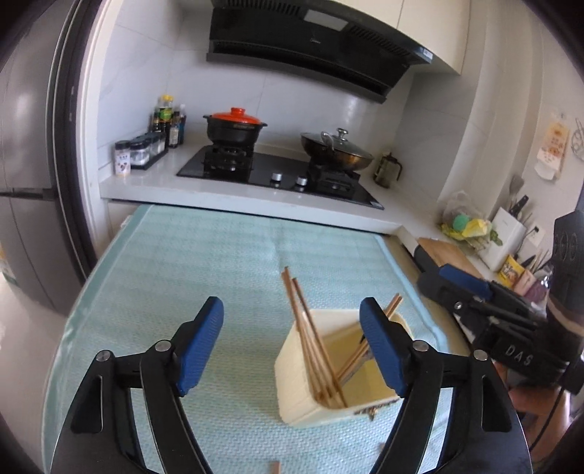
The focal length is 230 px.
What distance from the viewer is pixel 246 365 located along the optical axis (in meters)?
0.296

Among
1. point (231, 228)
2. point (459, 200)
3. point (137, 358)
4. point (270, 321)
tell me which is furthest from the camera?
point (459, 200)

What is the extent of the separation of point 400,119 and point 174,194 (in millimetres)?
1207

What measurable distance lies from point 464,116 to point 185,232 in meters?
1.106

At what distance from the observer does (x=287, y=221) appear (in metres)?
0.654

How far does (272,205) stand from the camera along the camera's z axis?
63.2 cm

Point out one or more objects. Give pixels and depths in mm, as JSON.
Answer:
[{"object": "desk mat", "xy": [204, 263], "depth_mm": 450}, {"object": "cream holder", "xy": [296, 379], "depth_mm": 211}]

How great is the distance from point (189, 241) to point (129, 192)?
28.6 centimetres

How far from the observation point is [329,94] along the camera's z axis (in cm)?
94.7

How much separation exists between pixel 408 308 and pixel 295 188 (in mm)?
507

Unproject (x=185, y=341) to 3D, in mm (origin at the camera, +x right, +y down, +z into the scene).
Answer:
(-43, 41, 78)

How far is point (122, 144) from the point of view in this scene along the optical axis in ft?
1.621

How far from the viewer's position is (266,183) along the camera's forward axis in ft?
2.352

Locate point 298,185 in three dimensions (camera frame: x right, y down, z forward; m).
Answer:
(0.028, -0.195, 0.766)

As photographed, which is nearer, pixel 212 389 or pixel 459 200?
pixel 212 389

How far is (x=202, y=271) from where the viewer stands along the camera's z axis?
43.0 cm

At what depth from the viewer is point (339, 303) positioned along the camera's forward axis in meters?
0.449

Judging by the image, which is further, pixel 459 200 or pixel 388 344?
pixel 459 200
